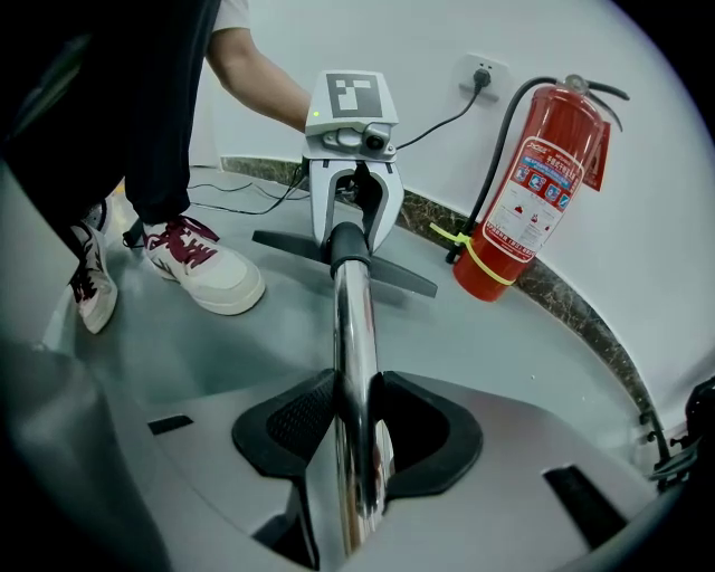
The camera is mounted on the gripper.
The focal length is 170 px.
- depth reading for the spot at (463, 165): 306 millimeters
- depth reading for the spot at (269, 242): 213 millimeters
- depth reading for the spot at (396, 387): 89 millimeters
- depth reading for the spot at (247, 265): 229 millimeters
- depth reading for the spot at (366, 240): 187 millimeters
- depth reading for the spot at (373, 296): 286 millimeters
